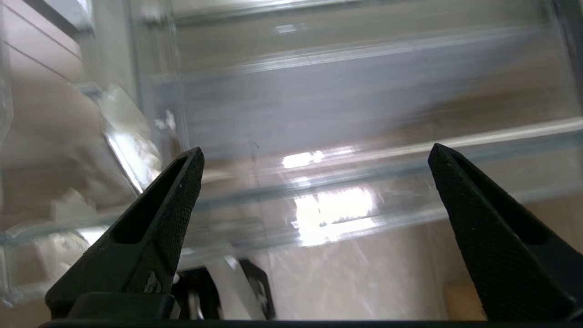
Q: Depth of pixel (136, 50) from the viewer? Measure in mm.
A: 335 mm
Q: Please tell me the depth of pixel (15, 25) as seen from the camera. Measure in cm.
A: 34.2 cm
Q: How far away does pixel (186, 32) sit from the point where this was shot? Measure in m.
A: 0.348 m
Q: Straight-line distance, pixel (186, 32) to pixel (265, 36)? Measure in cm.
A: 9.4 cm
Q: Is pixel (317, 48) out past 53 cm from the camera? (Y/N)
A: N
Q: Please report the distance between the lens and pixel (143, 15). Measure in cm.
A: 33.1 cm
